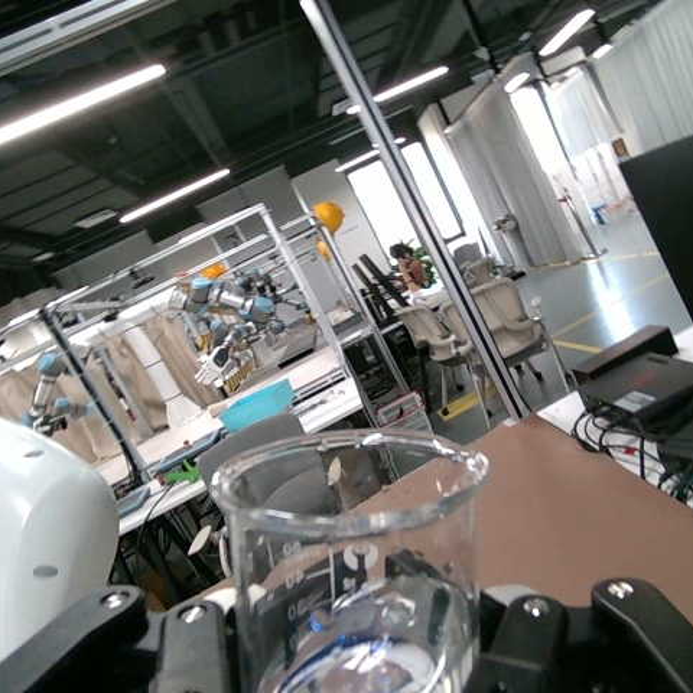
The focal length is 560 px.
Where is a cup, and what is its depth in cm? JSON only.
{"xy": [354, 563], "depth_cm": 9.4}
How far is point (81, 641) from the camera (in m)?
0.092
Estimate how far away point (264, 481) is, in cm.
12.4
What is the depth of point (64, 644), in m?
0.090
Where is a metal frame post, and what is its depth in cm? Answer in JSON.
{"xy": [351, 78], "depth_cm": 113.6}
